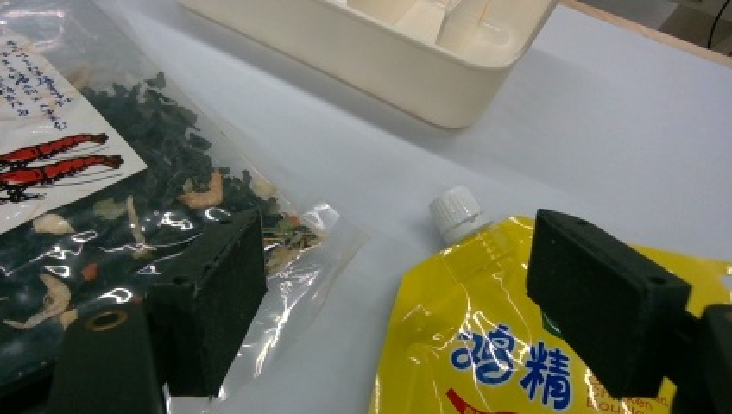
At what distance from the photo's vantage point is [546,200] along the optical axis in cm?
19.6

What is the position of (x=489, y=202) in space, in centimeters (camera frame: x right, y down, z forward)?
(6.3, -0.3, 18.9)

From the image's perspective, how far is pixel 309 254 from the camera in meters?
0.158

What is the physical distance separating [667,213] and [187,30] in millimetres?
299

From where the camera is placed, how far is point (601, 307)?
73 millimetres

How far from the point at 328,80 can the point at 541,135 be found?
13.1 cm

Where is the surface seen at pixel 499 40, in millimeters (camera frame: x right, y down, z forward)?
(96, -119, 265)

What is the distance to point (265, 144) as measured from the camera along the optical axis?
7.40 inches

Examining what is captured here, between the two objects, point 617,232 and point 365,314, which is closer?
point 365,314

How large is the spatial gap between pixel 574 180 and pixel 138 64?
0.819 feet

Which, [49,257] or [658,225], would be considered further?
[658,225]

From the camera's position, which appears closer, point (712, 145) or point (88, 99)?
point (88, 99)

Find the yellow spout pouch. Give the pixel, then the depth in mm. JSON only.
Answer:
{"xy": [484, 345], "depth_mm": 139}

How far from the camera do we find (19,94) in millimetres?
182

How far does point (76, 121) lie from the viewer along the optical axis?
0.585 feet

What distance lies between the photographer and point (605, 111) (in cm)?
24.7

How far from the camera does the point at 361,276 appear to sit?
0.156 metres

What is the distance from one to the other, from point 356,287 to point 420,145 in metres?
0.090
